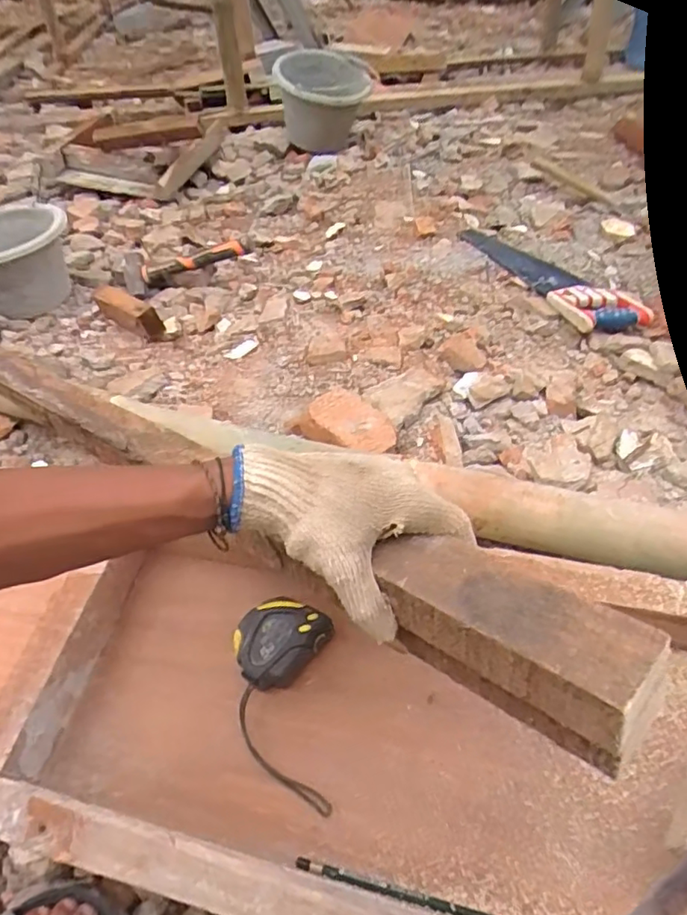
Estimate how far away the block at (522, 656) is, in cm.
36.2
